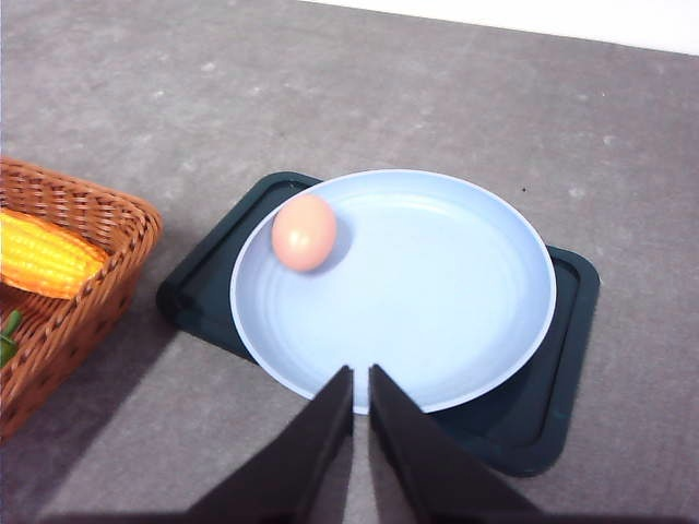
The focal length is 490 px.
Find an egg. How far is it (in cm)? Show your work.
Position in the image: (304, 228)
Opposite edges: (304, 194), (304, 271)
Size in the image = 271 - 194 = 77 px
Real size ≈ 5.3 cm
Distance = focal length · real size / size in the image = 490 · 5.3 / 77 = 33.7 cm
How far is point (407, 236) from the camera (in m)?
0.354
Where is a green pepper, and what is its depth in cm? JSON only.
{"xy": [8, 346], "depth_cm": 27.9}
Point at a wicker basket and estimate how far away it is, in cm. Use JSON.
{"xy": [59, 332], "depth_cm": 24.9}
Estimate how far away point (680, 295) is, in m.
0.327
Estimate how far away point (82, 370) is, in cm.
30.2
